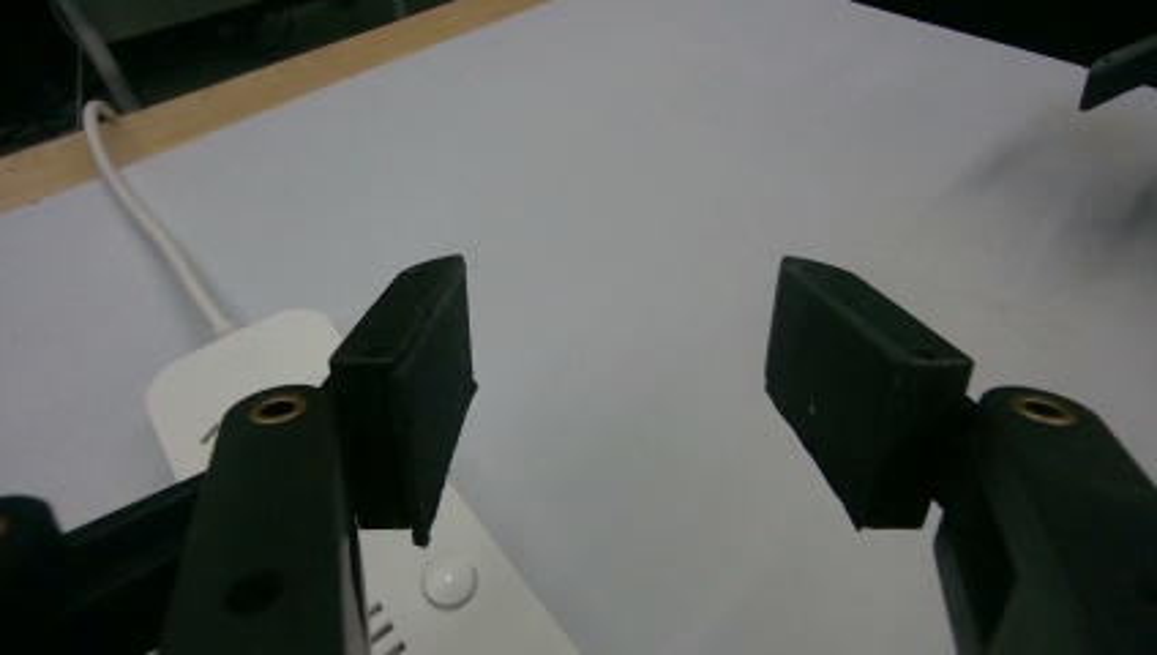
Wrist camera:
Prompt: If a gradient fades the image to black at its top edge, which of the round button seen at x=451, y=585 or the power strip would be dimmed more?
Response: the power strip

Prompt: Should I advise someone starting from the power strip to search to the left in the image for the round button seen at x=451, y=585?
Response: no

Prompt: If the image were wrongly displayed as its mirror image, which way would one look from the power strip to find the round button seen at x=451, y=585, left or right?
Response: left

